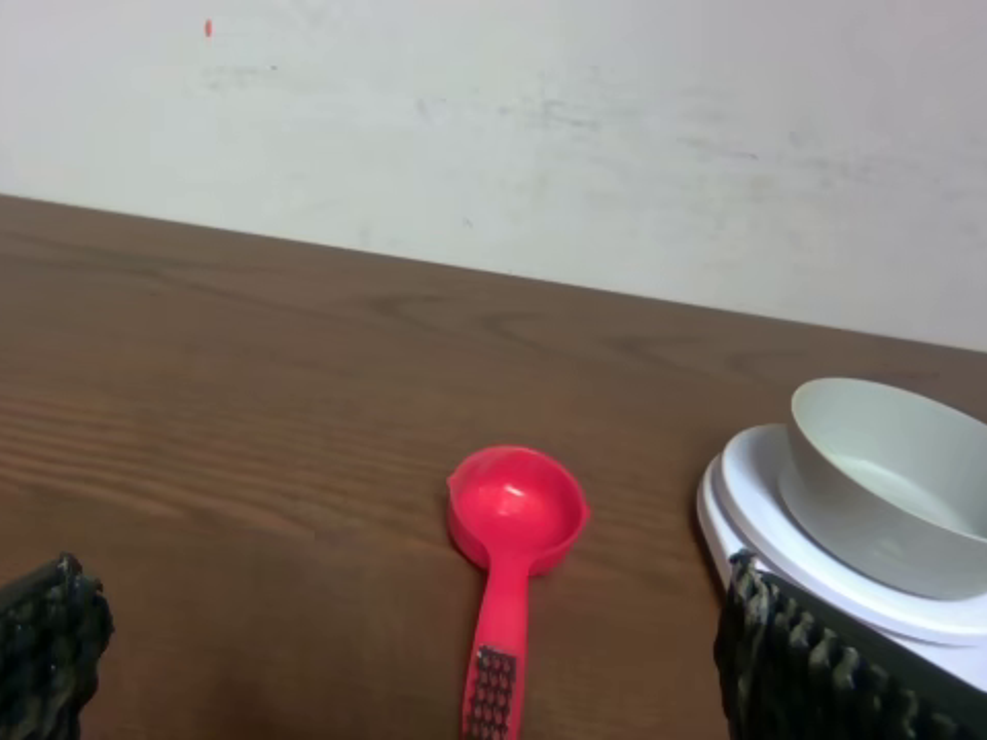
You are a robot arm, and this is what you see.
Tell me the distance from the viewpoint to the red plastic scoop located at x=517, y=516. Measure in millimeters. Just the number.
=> 332
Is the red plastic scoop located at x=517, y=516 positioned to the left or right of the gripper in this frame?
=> right
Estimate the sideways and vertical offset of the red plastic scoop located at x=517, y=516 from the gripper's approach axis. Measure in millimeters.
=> 49 to the right / 139 down
